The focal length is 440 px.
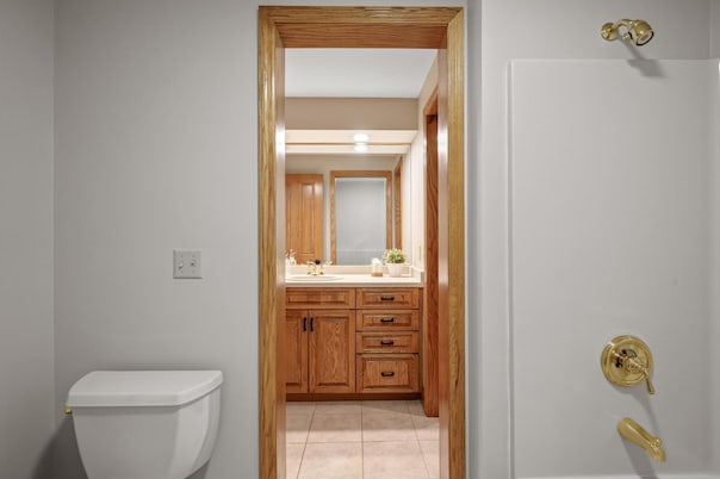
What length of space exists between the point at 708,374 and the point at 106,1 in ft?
8.21

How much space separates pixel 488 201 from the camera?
1.49 metres

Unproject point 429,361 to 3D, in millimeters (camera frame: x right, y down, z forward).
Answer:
(498, 872, 3107)

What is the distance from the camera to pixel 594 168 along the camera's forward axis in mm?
1465

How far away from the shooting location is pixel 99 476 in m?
1.38

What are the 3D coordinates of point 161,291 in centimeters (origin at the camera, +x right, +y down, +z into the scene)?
(-73, 19, 162)

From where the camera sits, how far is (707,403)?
1.47 meters

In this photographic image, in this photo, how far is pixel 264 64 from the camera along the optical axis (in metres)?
1.61

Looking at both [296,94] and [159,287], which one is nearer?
[159,287]

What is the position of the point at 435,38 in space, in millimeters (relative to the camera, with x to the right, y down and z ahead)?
(297, -787, 1721)

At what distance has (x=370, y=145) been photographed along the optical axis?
394 centimetres

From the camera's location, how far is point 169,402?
4.47 feet

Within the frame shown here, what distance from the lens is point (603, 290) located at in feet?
4.81

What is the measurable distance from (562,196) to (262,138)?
1066 mm

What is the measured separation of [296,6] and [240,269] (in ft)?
3.25

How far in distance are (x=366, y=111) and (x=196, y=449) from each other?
284 cm

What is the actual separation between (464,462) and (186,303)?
46.0 inches

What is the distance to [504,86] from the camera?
4.90ft

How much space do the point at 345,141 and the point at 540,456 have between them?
2989mm

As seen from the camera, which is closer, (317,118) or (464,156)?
(464,156)

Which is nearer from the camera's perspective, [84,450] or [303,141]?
[84,450]

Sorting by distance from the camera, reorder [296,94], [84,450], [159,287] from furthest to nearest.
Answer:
[296,94] > [159,287] > [84,450]

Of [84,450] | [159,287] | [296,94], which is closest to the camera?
[84,450]
